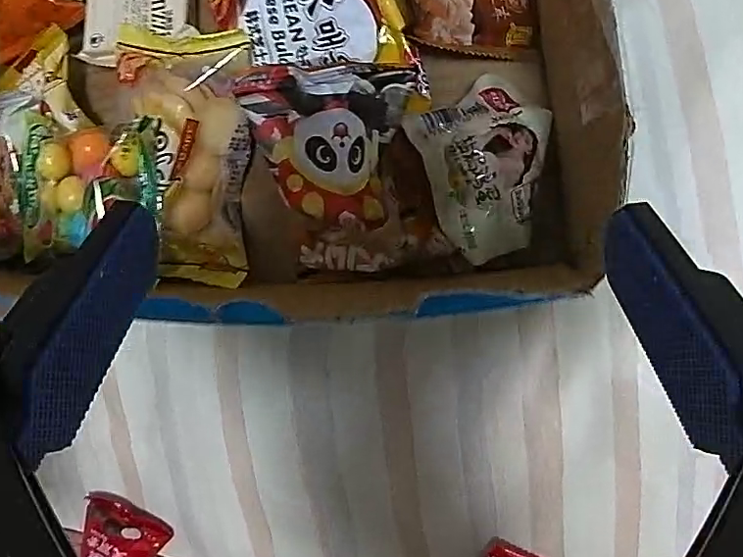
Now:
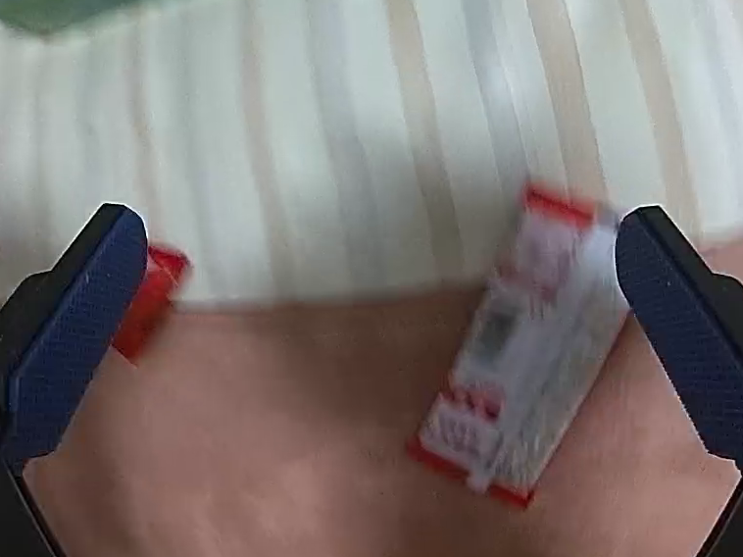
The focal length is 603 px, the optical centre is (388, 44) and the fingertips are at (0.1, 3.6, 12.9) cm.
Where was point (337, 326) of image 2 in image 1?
out of view
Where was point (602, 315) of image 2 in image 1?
out of view
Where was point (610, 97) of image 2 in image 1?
[583, 496]
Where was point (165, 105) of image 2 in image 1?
[143, 403]
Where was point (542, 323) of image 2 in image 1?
out of view
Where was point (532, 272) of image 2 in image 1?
out of view
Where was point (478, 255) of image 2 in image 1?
out of view
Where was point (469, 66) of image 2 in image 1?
[454, 445]
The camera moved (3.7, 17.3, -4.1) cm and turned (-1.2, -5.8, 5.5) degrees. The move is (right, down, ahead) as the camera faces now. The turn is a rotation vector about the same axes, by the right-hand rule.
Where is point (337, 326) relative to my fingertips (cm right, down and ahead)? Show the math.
Same point in image 1: out of view, so can't triangulate
Depth by eye: about 27.8 cm
Right of the camera: about -2.5 cm
Down from the camera: about 14.1 cm
Offset = (right, down, depth) - fingertips = (-2.5, 14.1, 27.8) - (0.1, 3.6, 12.9) = (-2.6, 10.5, 14.9) cm
Between the fingers? no
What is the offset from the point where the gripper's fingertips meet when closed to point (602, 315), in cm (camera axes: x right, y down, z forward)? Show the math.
Same point in image 1: out of view, so can't triangulate
Depth by eye: about 22.9 cm
Right of the camera: about 9.2 cm
Down from the camera: about 11.6 cm
Offset = (right, down, depth) - fingertips = (9.2, 11.6, 22.9) - (0.1, 3.6, 12.9) = (9.1, 8.0, 10.0) cm
Between the fingers? no
